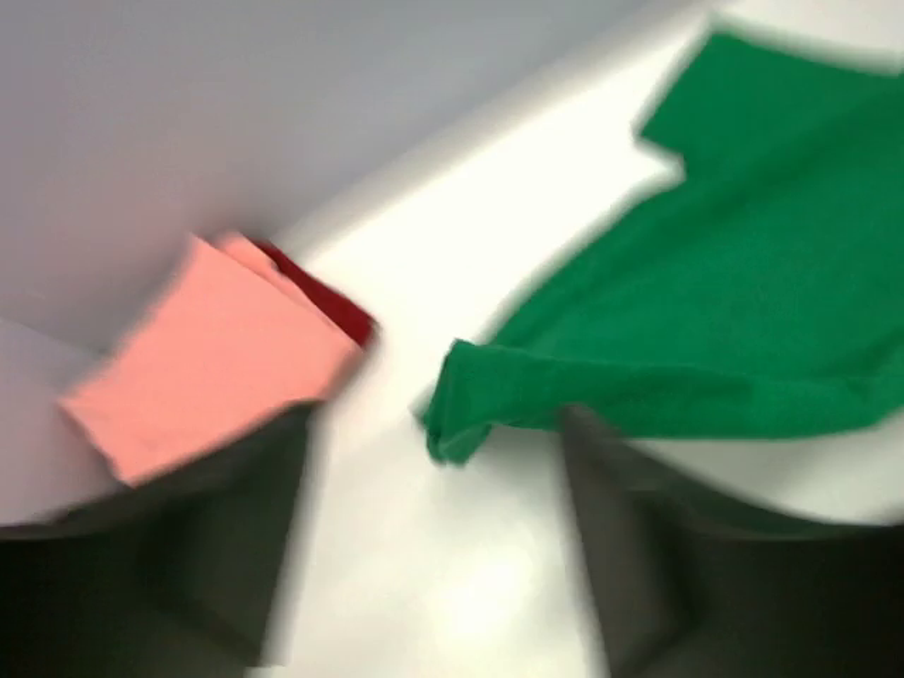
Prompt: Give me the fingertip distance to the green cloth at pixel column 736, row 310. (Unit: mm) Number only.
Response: 409

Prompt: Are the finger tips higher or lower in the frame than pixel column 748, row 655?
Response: higher

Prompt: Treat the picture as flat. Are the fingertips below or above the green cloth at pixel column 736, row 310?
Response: below

